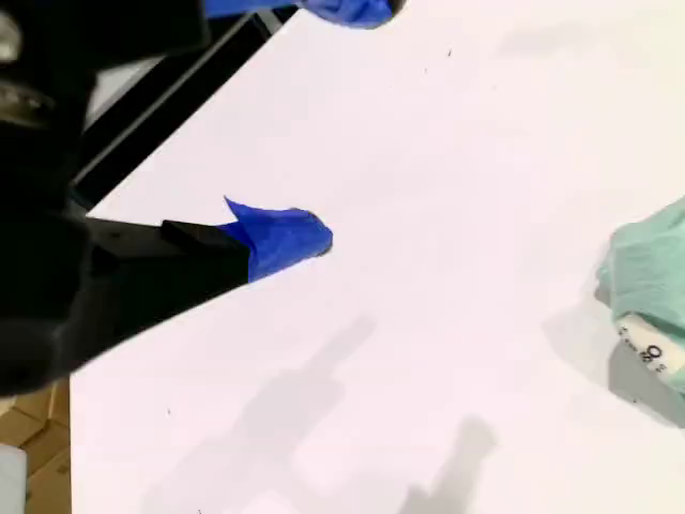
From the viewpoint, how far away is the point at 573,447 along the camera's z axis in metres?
0.14

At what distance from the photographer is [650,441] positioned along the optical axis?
0.13 meters

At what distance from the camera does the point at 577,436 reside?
0.469ft

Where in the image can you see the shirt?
(652, 278)

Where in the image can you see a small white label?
(648,351)
